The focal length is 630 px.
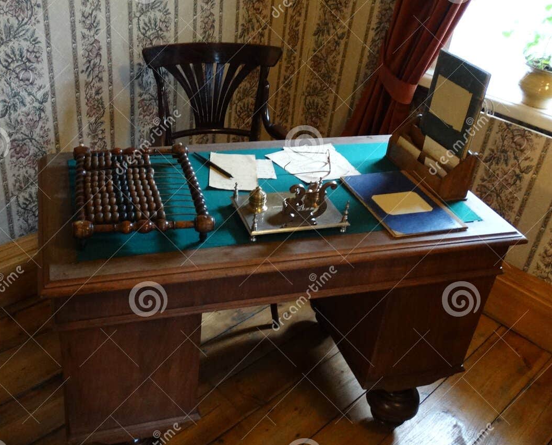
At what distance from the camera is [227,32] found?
295 cm

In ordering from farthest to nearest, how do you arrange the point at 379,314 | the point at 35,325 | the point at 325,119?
the point at 325,119, the point at 35,325, the point at 379,314

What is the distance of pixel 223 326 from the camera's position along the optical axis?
2507 millimetres

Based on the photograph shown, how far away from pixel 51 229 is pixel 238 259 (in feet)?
1.57

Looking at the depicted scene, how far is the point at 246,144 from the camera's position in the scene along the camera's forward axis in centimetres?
212

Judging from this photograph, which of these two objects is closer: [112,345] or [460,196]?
[112,345]

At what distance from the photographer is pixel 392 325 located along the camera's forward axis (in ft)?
6.03

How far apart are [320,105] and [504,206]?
105 centimetres

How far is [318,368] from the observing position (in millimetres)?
2360

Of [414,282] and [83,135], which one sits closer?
[414,282]

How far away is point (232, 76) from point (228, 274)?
4.45 ft

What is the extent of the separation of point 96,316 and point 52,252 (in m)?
0.19

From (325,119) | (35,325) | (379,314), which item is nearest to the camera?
(379,314)

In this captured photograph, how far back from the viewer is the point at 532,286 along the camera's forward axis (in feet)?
8.51

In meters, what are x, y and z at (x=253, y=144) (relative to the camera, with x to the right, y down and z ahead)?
(-0.08, -0.26, 2.10)

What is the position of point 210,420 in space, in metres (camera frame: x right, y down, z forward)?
(-0.22, 0.67, 2.10)

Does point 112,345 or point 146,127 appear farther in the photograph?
point 146,127

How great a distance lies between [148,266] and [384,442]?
1.12m

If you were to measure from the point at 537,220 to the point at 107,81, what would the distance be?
1799 mm

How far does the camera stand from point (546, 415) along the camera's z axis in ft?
7.51

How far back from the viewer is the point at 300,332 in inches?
99.4

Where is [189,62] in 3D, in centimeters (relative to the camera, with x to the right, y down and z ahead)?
(-35, -65, 255)

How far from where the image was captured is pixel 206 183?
6.01ft
